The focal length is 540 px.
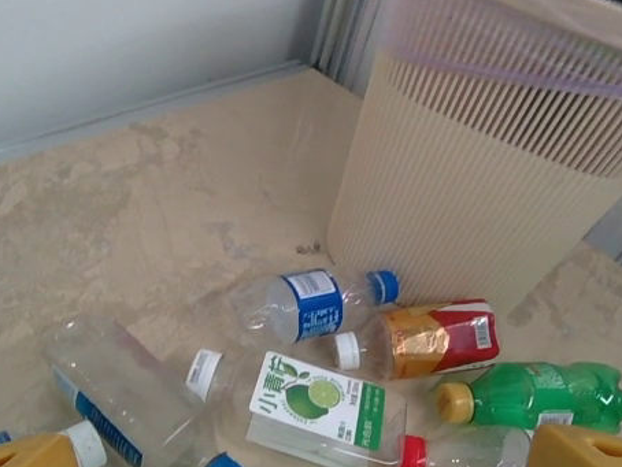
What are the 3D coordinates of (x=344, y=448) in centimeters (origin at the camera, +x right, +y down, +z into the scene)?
(2.3, 14.4, 35.3)

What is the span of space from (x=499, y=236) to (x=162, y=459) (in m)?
0.292

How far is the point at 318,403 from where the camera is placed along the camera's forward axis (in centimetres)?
37.0

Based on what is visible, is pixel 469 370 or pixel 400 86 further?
pixel 469 370

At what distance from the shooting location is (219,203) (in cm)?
56.4

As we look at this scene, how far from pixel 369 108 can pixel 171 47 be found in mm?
410

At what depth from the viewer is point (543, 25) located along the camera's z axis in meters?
0.320

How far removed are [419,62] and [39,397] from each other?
35.5cm

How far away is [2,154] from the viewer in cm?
53.6

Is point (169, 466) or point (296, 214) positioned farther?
point (296, 214)

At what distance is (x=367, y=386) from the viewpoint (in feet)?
1.274

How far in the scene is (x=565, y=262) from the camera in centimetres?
64.0

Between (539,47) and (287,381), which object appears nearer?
(539,47)

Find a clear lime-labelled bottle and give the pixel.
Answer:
(319, 411)

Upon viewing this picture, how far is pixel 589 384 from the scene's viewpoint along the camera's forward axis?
0.423 m

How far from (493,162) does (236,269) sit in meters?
0.246

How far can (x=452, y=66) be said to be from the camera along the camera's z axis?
14.25 inches

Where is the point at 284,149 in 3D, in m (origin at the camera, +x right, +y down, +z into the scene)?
(-0.034, -0.103, 0.668)
